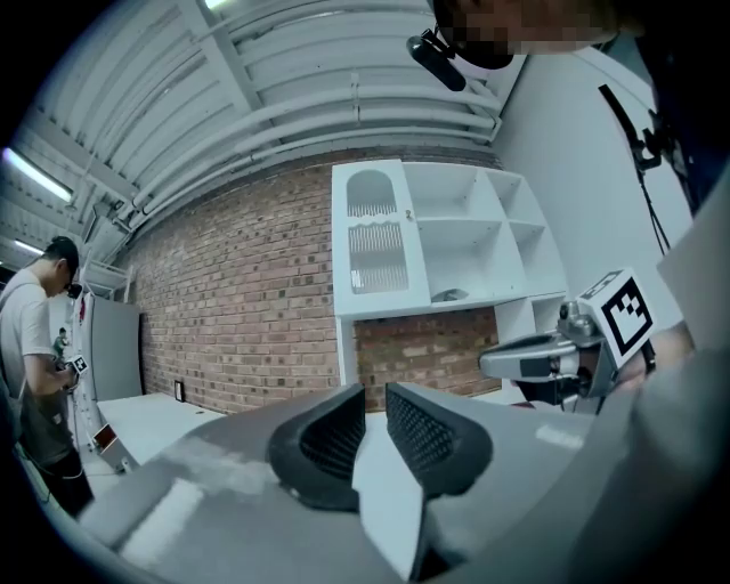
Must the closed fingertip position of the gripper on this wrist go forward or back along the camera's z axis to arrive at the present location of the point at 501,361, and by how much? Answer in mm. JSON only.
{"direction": "forward", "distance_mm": 40}

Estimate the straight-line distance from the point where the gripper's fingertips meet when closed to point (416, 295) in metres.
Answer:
0.429

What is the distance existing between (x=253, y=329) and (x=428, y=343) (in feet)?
3.013

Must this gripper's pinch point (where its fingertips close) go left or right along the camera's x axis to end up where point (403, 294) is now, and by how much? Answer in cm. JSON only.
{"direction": "right", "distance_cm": 9.5}

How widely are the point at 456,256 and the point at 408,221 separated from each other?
14.80 inches

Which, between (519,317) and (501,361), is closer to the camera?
(501,361)

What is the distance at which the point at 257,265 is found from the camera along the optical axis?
90.6 cm

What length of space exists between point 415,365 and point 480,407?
2.560 feet

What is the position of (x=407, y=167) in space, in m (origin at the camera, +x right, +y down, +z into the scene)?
(0.171, -0.576, 0.655)

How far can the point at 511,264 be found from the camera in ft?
1.864

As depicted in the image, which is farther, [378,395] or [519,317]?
[378,395]

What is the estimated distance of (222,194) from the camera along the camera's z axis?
106.0 centimetres

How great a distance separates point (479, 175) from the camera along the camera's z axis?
2.100ft

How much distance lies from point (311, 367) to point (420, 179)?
1.060 metres

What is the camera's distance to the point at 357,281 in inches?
21.18

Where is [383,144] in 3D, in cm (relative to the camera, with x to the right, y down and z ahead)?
(10.9, -115.4, 105.9)

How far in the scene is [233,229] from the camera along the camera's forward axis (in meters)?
0.971

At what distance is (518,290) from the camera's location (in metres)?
0.545

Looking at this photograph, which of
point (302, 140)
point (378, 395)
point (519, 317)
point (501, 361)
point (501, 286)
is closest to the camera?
point (501, 361)

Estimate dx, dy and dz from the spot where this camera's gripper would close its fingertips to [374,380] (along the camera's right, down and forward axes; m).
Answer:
(0.017, 0.346, 0.657)

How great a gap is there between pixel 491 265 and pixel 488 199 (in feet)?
0.995

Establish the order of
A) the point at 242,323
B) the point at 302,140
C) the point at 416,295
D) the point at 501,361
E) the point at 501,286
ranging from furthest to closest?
the point at 302,140 → the point at 242,323 → the point at 501,286 → the point at 416,295 → the point at 501,361

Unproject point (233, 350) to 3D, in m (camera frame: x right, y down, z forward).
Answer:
(-0.782, 0.315, 0.818)

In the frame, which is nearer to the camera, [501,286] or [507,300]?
[507,300]

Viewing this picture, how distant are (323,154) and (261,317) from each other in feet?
4.050

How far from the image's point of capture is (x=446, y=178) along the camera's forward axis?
707 mm

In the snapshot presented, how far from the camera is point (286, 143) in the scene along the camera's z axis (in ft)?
3.076
